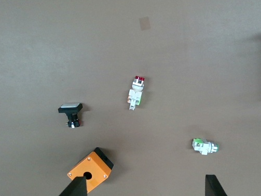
Tell me the gap between the fingertips and the orange box at (90,170). (in centimeters) roughly 37.4 cm
Left or right of the claw is the red button at (136,91)? left
Depth of the red button at (136,91) from the viewer in centimeters? roughly 49.5 cm
Up or down in the image to point at the red button at (136,91)? up
